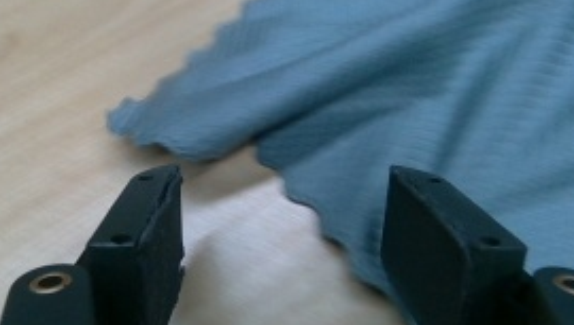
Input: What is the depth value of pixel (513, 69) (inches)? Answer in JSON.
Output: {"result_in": 4.9}
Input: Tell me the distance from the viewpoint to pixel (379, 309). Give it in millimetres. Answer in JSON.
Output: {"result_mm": 106}
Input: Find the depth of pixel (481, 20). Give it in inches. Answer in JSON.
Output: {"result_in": 5.2}
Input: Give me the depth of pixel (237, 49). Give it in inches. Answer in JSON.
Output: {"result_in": 5.3}
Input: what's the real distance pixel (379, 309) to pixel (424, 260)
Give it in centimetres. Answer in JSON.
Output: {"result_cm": 2.9}
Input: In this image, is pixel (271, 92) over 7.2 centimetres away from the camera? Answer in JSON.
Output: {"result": true}
